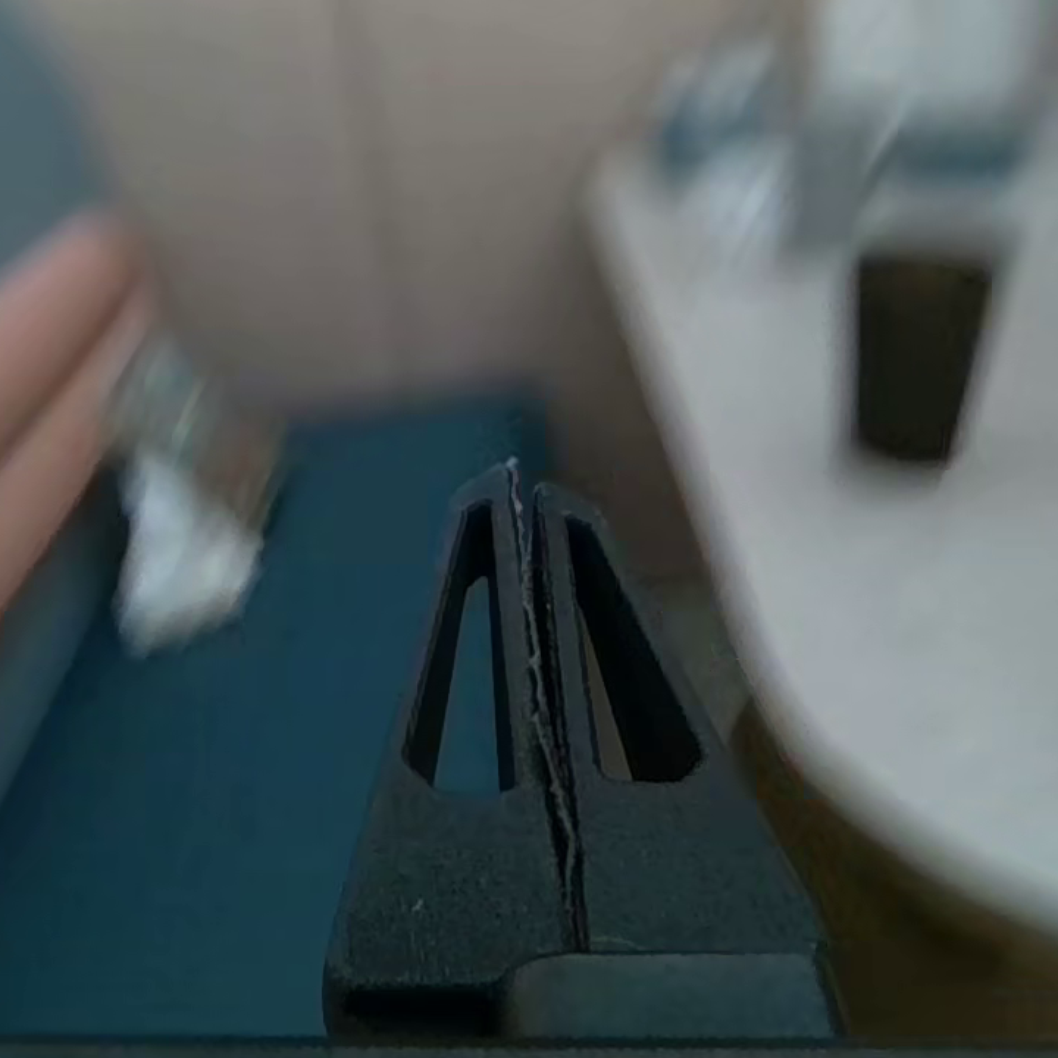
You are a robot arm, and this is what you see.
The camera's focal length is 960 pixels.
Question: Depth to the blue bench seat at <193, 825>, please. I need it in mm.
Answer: 794 millimeters

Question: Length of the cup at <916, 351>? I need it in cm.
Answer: 11.0 centimeters

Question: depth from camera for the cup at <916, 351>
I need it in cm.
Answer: 47.7 centimeters

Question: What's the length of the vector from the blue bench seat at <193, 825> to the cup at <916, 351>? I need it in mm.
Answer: 636 millimeters

